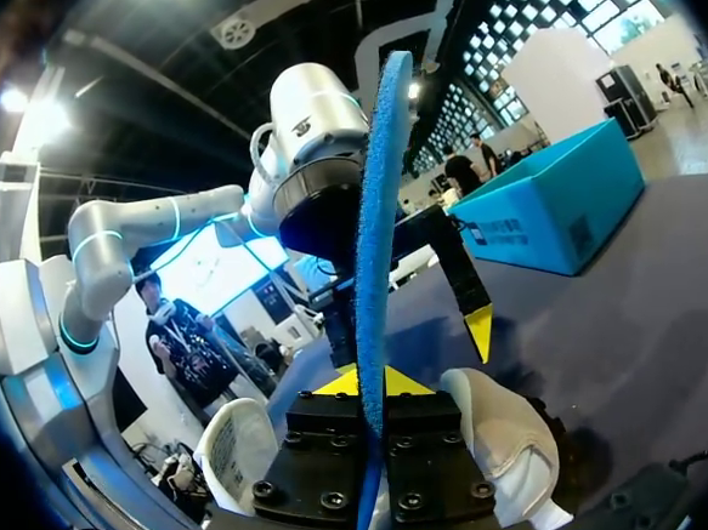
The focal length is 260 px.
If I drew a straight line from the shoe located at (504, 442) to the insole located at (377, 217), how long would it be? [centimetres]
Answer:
About 8.6 centimetres.
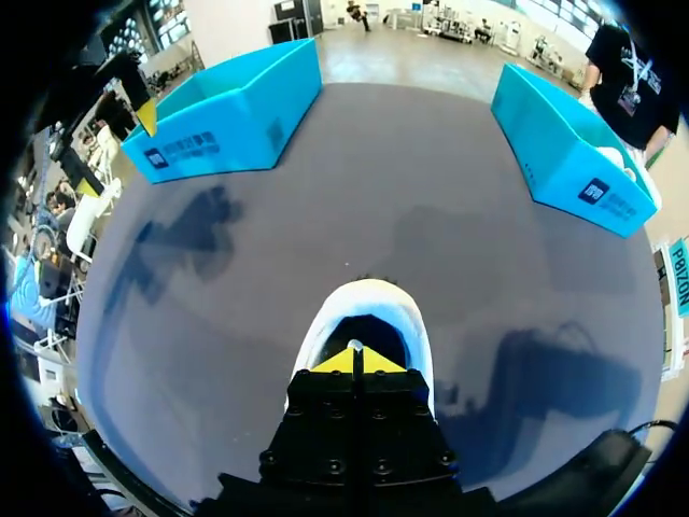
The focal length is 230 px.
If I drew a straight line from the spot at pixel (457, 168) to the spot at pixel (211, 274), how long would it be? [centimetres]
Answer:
About 37.0 centimetres.
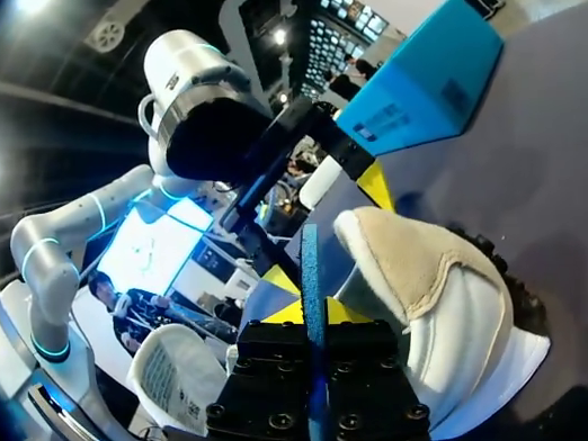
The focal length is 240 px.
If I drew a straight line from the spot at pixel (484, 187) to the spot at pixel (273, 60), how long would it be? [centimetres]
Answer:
About 766.7 centimetres.
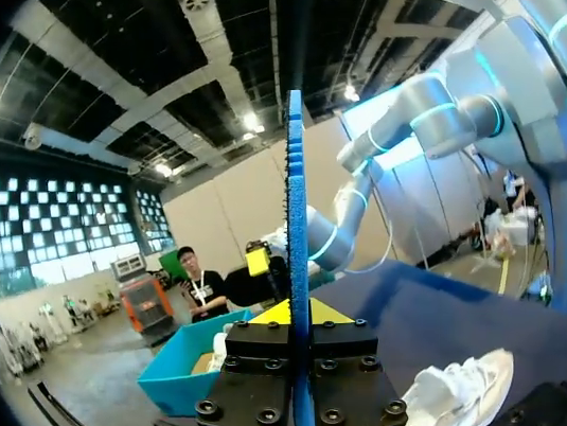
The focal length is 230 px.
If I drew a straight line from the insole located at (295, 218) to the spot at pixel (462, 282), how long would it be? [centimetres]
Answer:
About 68.8 centimetres.
